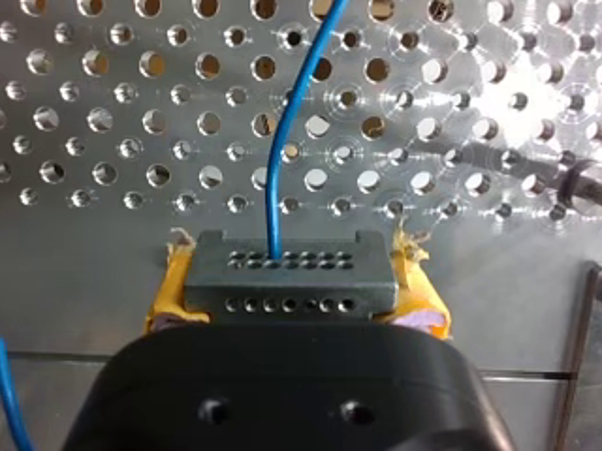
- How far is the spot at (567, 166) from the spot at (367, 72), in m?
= 0.082
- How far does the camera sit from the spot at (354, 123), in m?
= 0.207
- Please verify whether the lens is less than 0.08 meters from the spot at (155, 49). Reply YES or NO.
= NO.
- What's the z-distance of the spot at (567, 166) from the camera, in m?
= 0.211
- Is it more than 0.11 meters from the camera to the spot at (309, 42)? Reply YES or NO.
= YES.
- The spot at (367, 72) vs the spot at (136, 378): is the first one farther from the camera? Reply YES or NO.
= YES.
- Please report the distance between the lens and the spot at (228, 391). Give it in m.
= 0.075
